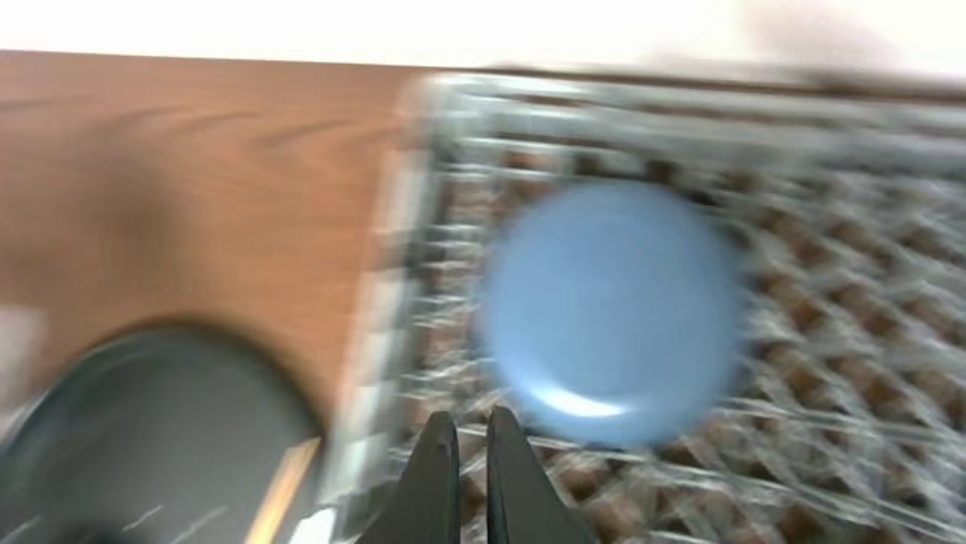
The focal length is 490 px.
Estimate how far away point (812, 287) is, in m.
0.385
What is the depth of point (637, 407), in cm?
31.1
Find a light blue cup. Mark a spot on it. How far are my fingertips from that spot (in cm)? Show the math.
Where the fingertips would meet: pixel (477, 449), depth ≈ 9.5 cm
Light blue cup: pixel (609, 324), depth ≈ 32.0 cm
Ahead = object depth - fingertip depth = 32.0 - 9.5 = 22.5 cm
Right of the fingertips ≈ 8.6 cm
Down from the fingertips ≈ 0.1 cm
Total distance = sqrt(ahead^2 + right^2 + down^2) = sqrt(22.5^2 + 8.6^2 + 0.1^2) = 24.1 cm
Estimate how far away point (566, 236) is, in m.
0.338
